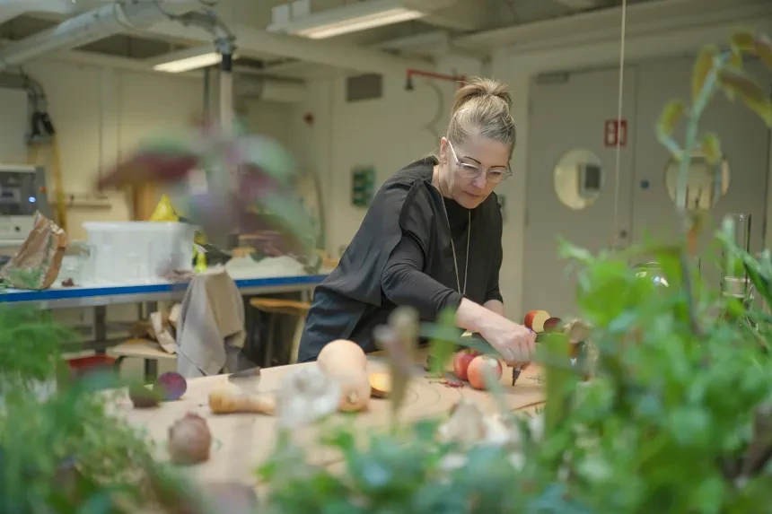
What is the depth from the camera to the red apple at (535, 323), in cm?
162.0
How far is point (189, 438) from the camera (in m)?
0.778
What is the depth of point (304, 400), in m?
0.595
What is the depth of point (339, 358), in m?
1.203
